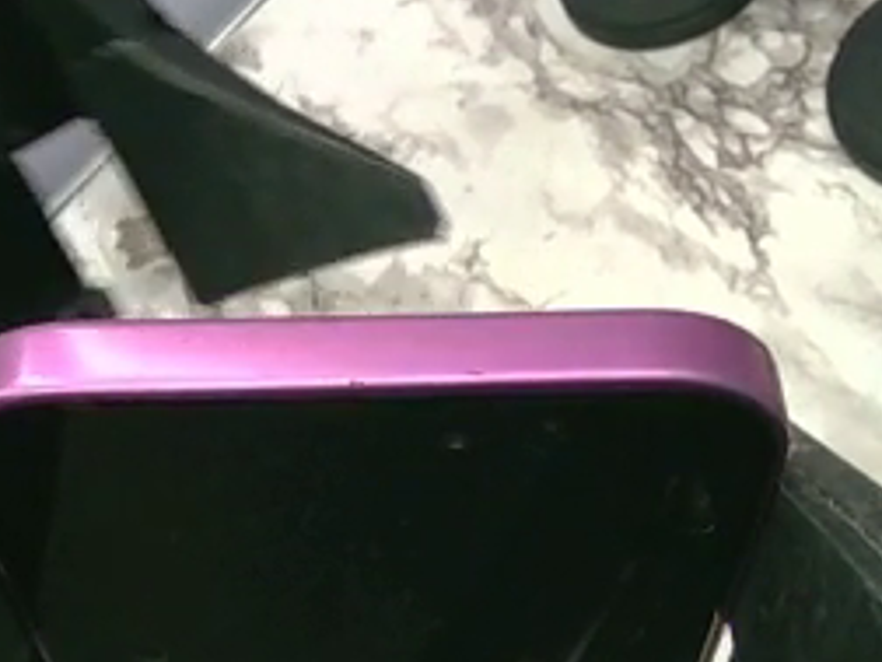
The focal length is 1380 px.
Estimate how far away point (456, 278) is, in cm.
63.5
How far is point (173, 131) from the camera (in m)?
0.303
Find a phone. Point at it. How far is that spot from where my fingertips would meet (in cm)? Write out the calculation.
Where the fingertips would meet: pixel (376, 439), depth ~ 14.9 cm
Phone: pixel (369, 604), depth ~ 13.0 cm
Forward = object depth - fingertip depth = 13.0 - 14.9 = -1.9 cm
Right of the fingertips ~ 0.0 cm
Down from the fingertips ~ 1.3 cm
Distance = sqrt(forward**2 + right**2 + down**2) = sqrt((-1.9)**2 + 0.0**2 + 1.3**2) = 2.3 cm
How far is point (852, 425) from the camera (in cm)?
51.3
